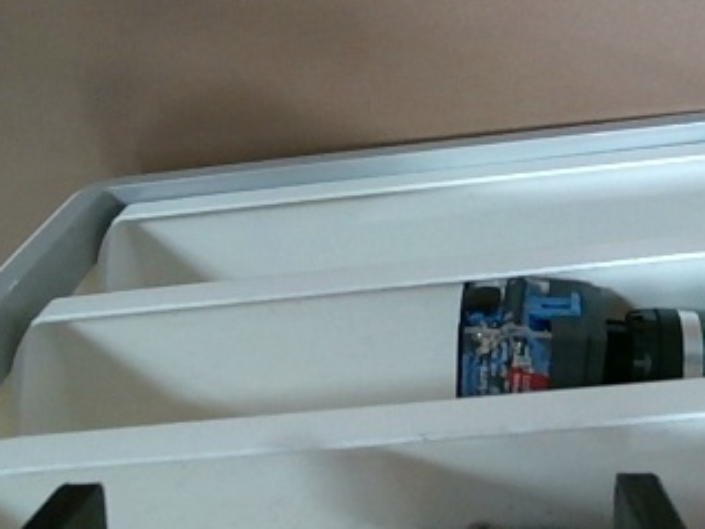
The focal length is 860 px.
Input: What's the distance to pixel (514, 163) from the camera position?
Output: 30.2 cm
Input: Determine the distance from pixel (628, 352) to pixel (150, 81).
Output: 20.0 cm
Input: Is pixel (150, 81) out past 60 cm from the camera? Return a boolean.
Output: false
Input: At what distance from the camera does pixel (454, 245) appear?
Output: 30.8 cm
